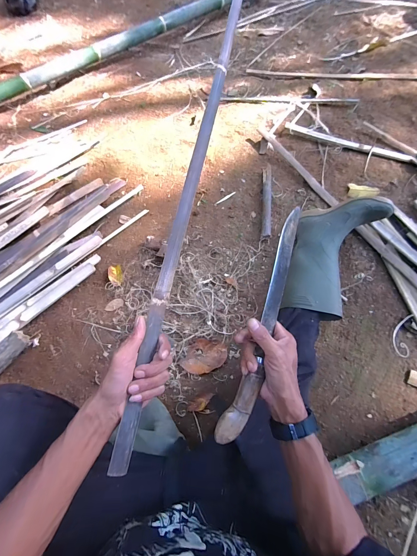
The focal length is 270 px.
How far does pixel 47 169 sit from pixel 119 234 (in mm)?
469

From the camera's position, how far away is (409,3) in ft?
5.445

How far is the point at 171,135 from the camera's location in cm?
116.3

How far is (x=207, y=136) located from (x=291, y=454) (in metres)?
0.498

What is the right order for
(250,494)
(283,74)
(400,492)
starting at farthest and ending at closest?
(283,74), (400,492), (250,494)

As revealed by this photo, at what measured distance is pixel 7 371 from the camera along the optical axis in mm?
741

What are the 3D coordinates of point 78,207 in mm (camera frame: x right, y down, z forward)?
(-475, -258, 979)

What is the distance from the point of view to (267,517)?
16.32 inches

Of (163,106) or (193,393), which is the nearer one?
(193,393)

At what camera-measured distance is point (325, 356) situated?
0.748 metres

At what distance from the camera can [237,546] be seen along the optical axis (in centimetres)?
33.0

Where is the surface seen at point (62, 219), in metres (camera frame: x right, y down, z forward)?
(-0.517, -0.208, 0.948)

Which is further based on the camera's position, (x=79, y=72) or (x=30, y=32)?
(x=30, y=32)

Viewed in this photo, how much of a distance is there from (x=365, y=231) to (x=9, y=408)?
3.235 feet

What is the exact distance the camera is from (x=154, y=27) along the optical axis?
1.440 meters

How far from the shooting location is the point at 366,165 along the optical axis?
103.0cm

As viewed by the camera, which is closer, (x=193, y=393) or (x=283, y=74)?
(x=193, y=393)

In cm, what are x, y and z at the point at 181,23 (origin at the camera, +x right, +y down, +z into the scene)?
(-16.3, -152.2, 160.7)

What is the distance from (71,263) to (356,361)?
35.90 inches

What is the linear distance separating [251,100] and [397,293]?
1.071 metres

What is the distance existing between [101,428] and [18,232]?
83.8 cm

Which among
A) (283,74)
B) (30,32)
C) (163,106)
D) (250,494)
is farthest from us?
(30,32)

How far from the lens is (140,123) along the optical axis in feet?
4.017
